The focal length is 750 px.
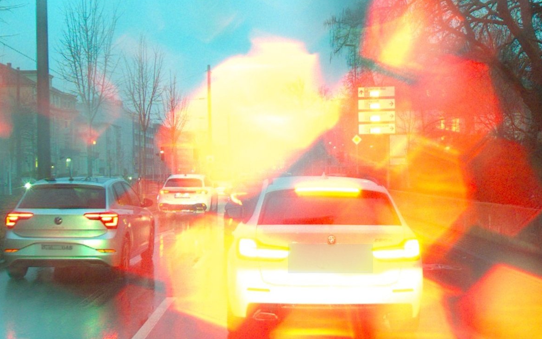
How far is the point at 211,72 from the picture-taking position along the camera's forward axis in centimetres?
6161

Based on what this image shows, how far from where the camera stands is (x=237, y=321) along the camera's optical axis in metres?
6.22

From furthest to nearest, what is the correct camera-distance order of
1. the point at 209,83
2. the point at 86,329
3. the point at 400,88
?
the point at 209,83 → the point at 400,88 → the point at 86,329

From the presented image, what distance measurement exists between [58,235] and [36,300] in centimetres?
88

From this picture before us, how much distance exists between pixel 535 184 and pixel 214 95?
44994 millimetres

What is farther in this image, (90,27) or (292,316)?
(90,27)

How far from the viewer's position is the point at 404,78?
3548 centimetres

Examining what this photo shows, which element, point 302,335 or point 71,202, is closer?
point 302,335

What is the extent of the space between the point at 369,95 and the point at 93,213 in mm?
26818

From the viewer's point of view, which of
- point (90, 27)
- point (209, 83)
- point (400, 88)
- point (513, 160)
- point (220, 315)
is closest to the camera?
point (220, 315)

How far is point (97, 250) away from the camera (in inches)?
405

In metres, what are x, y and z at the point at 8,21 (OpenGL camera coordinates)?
(-5.00, 2.67, -14.39)

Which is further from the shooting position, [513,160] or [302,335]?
[513,160]

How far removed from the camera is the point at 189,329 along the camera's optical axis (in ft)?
20.7

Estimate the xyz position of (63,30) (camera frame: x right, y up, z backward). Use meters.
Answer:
(-6.54, 4.17, -23.79)

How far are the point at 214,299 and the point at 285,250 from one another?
70cm

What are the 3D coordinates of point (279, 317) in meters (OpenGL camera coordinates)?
(0.07, -1.18, -6.27)

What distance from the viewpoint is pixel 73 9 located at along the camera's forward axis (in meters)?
23.9

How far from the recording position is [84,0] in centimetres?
2421

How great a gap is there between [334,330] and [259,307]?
66 centimetres

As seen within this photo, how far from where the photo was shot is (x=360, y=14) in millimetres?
29198

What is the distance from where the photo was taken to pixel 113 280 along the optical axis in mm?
10312

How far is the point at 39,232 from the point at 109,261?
1.00 metres
